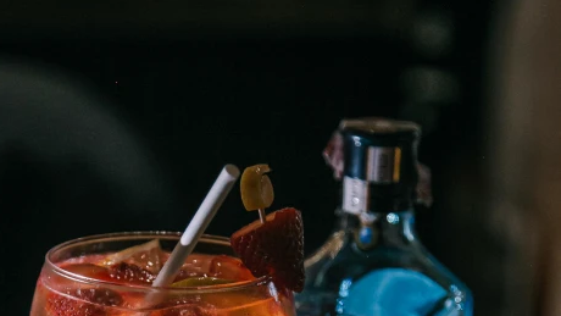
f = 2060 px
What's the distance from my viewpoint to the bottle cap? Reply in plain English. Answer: Roughly 90.1 cm.
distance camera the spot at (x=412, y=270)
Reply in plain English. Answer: The spot at (x=412, y=270) sits about 92.6 cm away.
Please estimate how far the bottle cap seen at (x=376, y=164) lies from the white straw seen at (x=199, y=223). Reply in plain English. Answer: I get 11.0 cm.
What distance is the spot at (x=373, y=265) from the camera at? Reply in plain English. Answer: 92.7 cm, roughly.
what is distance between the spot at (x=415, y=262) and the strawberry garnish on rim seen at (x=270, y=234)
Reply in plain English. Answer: The distance is about 10.1 cm.
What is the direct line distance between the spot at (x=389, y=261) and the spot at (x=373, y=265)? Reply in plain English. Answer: That's roughly 0.7 cm.
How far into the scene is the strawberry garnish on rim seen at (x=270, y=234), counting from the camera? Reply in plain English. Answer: Around 85.3 cm.
